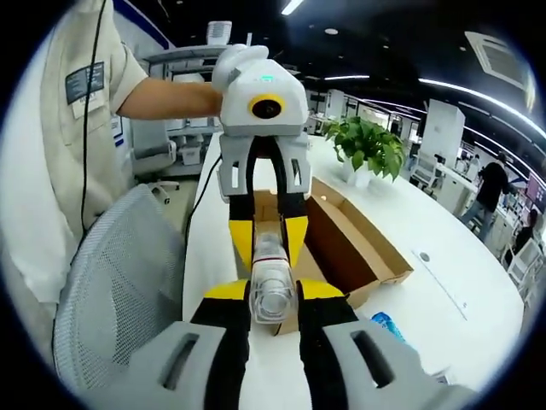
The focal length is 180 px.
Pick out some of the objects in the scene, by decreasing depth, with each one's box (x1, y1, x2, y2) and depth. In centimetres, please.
1. metal shelf: [161, 163, 203, 177], 227.0 cm
2. metal shelf: [167, 126, 222, 138], 208.0 cm
3. white office chair: [131, 120, 179, 204], 173.5 cm
4. green potted plant: [324, 116, 405, 186], 60.1 cm
5. brown cardboard box: [255, 179, 413, 334], 29.9 cm
6. blue plastic packet: [371, 312, 406, 343], 19.8 cm

